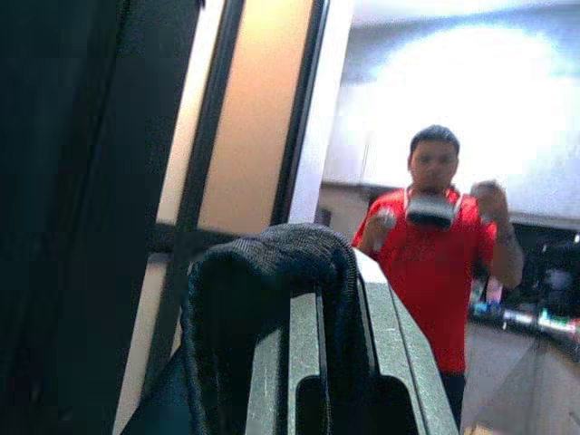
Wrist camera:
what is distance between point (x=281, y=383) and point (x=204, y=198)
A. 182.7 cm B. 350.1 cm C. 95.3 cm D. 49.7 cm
C

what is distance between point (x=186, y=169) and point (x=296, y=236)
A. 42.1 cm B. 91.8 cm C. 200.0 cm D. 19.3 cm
B

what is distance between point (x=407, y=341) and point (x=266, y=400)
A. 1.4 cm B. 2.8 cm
B

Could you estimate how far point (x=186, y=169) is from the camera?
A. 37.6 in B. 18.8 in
A

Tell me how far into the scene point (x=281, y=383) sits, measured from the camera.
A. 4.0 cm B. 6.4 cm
B

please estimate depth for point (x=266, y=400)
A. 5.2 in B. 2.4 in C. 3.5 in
B

